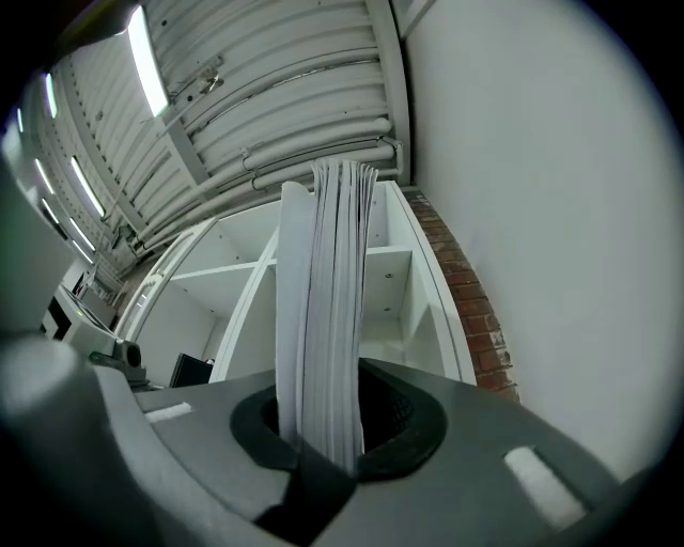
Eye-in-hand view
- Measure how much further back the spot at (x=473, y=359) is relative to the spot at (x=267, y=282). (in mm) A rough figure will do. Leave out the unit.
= 70
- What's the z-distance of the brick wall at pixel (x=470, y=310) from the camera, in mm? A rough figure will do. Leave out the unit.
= 445
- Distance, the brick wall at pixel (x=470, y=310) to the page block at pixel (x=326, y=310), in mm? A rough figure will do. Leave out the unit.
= 575
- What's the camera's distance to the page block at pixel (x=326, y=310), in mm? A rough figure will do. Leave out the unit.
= 74
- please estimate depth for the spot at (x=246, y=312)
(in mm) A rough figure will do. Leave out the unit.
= 225
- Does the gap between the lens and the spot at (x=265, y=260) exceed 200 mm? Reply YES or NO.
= YES
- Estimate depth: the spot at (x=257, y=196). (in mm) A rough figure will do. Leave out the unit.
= 1171
